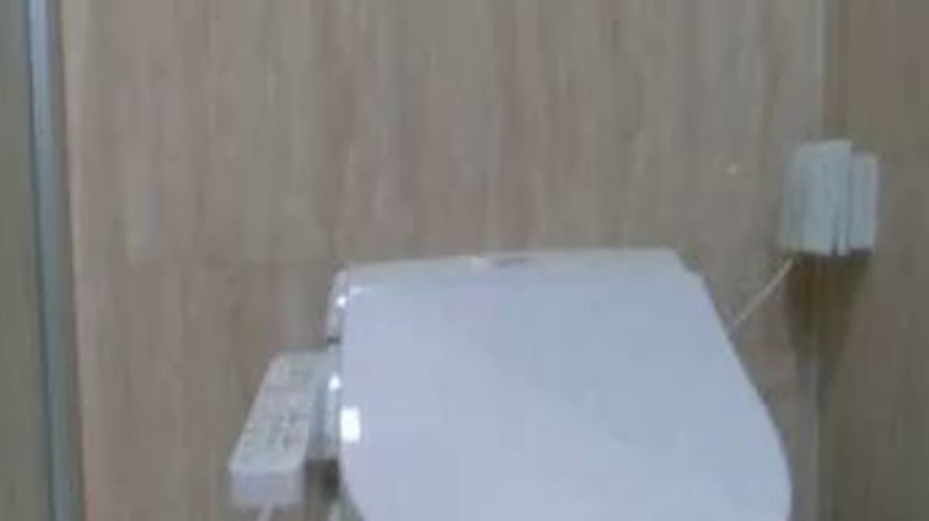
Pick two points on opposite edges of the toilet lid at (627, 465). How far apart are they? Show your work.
Real span ≈ 35.1 cm
Edges: (343, 477), (783, 459)
Apparent span = √((783 - 343)² + (477 - 459)²) = 440 px
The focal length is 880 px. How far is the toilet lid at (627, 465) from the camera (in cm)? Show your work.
Distance from the camera = focal length × real span / apparent span = 880 × 35.1 / 440 = 70.2 cm
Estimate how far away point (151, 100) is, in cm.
123.7
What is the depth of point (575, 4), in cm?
126.8
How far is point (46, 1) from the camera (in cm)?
120.0
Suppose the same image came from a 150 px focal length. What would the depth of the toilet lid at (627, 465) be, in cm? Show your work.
Distance from the camera = focal length × real span / apparent span = 150 × 35.1 / 440 = 12.0 cm
